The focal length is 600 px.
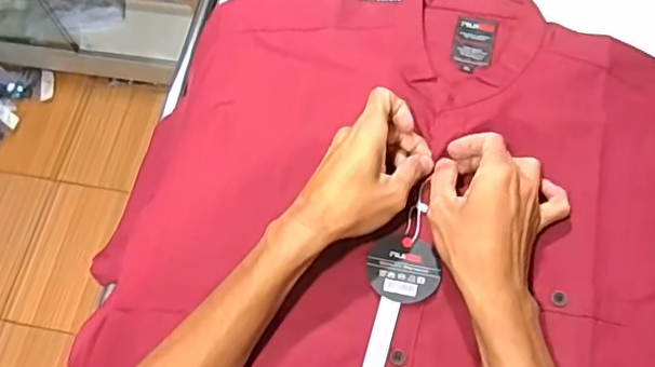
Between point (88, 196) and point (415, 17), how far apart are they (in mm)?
1288

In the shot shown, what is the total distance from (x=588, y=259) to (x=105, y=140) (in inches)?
59.44

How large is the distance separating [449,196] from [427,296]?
81 mm

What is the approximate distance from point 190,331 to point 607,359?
11.95 inches

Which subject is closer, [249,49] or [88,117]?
[249,49]

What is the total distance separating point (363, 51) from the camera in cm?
58.2

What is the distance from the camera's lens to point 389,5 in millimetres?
592

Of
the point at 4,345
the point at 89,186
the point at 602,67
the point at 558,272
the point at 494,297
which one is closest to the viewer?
the point at 494,297

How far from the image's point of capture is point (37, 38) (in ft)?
5.607

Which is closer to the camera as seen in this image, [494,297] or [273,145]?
[494,297]

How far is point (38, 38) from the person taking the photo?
5.614 ft

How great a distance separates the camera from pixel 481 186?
0.452 m

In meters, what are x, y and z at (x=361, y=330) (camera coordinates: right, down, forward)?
(0.026, 0.113, 0.463)

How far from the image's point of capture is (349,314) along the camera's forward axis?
1.533 feet

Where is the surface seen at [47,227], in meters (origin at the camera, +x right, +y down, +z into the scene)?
(-0.749, 0.117, 1.609)

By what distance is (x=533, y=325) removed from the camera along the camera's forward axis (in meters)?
0.423

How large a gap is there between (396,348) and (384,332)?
14 mm

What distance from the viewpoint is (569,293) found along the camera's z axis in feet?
1.537

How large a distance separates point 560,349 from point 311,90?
0.309m

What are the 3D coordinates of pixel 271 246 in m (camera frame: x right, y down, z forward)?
(-0.040, 0.046, 0.438)

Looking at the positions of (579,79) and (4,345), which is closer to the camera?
(579,79)

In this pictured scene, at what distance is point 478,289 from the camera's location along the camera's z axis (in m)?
0.425

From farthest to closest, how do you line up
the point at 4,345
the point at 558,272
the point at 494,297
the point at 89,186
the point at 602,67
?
the point at 89,186 > the point at 4,345 > the point at 602,67 > the point at 558,272 > the point at 494,297
